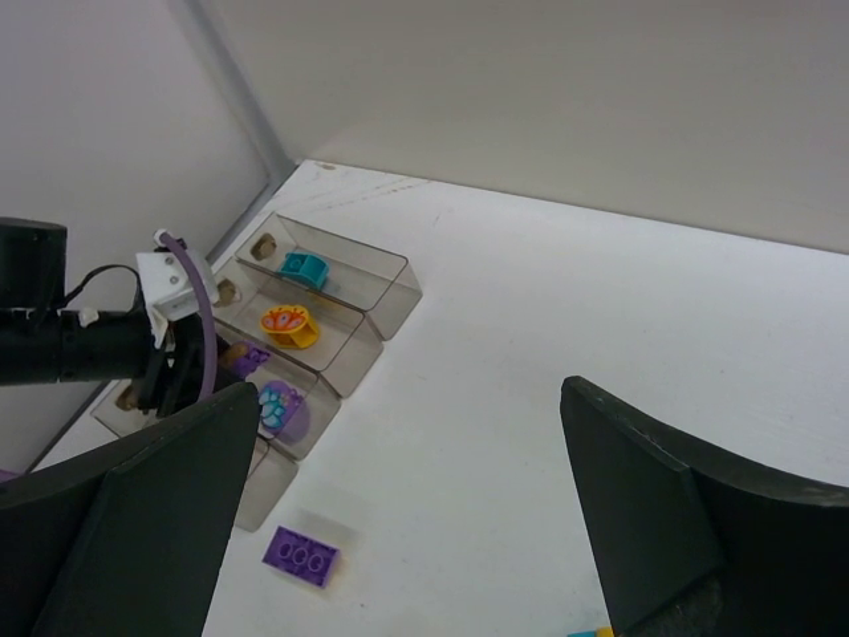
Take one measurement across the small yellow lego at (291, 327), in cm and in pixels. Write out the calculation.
Real size ≈ 6.4 cm
Opposite edges: (261, 327), (317, 327)
Apparent size = 317 - 261 = 56 px
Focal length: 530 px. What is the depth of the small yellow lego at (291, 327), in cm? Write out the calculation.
Depth = focal length * real size / apparent size = 530 * 6.4 / 56 = 60.6 cm
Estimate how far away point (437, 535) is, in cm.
45.2
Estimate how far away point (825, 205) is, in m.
0.467
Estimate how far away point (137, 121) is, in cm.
71.2
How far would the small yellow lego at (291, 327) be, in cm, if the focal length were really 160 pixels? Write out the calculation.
Depth = focal length * real size / apparent size = 160 * 6.4 / 56 = 18.3 cm
